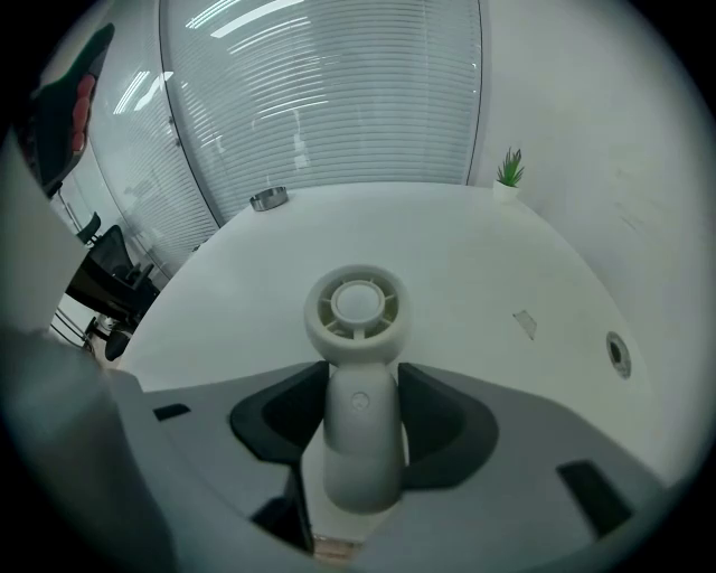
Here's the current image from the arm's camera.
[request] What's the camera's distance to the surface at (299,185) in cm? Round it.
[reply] ~55 cm
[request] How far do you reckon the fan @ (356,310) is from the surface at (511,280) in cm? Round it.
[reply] ~19 cm
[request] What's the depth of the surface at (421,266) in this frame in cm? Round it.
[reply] ~19 cm
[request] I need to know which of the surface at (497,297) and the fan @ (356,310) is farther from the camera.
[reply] the surface at (497,297)
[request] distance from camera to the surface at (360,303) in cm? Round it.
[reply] ~10 cm
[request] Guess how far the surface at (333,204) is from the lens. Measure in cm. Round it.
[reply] ~35 cm
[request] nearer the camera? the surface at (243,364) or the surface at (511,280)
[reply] the surface at (243,364)
